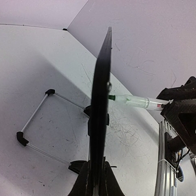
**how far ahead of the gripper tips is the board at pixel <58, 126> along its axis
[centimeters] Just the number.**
15.2

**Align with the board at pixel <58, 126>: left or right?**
left

